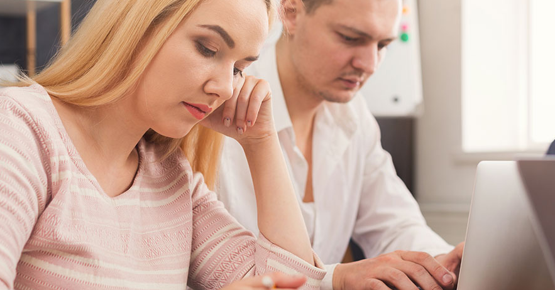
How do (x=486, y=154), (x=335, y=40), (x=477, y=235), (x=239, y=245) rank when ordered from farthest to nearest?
1. (x=486, y=154)
2. (x=335, y=40)
3. (x=239, y=245)
4. (x=477, y=235)

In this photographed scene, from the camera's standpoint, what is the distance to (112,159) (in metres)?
0.97

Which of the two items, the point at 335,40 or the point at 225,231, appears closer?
the point at 225,231

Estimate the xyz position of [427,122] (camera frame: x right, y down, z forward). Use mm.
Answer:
(672, -102, 3036)

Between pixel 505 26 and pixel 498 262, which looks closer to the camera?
pixel 498 262

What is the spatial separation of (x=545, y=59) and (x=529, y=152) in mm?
380

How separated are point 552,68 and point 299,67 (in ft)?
4.63

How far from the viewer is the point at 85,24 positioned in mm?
960

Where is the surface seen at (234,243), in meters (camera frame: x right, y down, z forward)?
(-0.07, 0.15, 1.06)

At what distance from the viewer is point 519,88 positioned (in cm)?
281

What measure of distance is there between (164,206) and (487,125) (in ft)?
7.10

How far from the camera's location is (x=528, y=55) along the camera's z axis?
2.77 metres

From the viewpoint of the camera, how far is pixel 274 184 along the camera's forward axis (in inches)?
42.6

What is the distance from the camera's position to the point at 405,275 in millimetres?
991

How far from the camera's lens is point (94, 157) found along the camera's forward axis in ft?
3.05

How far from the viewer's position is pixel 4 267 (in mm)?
662

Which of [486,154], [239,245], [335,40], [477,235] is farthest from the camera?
[486,154]

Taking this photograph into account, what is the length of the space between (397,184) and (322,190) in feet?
0.67

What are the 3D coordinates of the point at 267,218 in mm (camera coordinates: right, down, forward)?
(-16, 115, 1055)

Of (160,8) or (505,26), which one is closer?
(160,8)

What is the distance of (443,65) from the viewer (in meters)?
2.97

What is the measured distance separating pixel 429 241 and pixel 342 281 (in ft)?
1.63

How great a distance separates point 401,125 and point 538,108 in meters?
0.59
